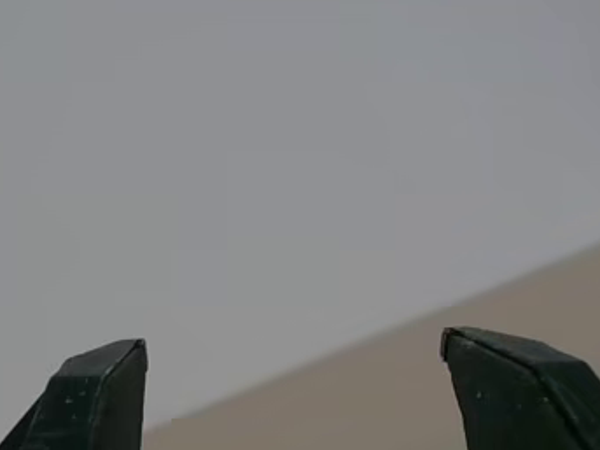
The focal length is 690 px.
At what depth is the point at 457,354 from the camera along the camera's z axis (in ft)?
0.335

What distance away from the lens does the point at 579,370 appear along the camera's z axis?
80mm

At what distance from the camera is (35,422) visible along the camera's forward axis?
0.223 feet

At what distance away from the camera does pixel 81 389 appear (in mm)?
72

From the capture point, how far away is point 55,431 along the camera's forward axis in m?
0.067
